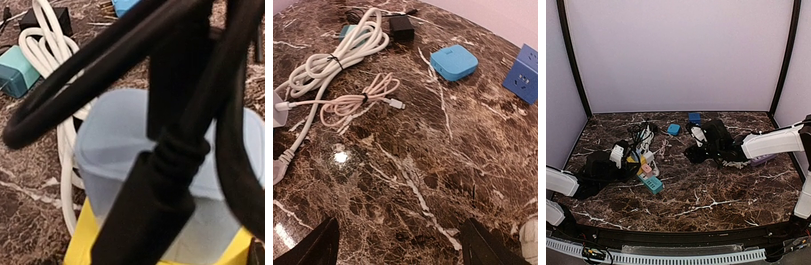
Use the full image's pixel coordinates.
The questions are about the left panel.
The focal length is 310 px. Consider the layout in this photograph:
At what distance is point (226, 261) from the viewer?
0.283 ft

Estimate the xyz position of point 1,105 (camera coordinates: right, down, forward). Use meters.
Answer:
(-0.122, -0.024, 0.265)

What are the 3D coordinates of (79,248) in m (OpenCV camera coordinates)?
(-0.017, 0.039, 0.097)

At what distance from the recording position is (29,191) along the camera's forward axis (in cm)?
21.0

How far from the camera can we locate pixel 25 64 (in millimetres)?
259

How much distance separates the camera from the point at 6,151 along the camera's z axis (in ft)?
0.765

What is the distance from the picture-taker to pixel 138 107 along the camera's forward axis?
0.073m

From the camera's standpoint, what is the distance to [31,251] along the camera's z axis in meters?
0.182

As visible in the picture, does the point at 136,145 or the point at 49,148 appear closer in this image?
the point at 136,145

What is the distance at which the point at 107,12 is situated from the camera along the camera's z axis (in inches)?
13.89

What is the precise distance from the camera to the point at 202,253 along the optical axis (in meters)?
0.079

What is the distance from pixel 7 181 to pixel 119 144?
7.07 inches

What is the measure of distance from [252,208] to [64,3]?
0.396 meters

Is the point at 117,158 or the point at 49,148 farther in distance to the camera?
the point at 49,148

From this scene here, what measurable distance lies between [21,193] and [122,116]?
0.166 meters

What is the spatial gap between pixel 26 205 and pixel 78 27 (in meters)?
0.219

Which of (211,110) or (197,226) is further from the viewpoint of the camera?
(197,226)
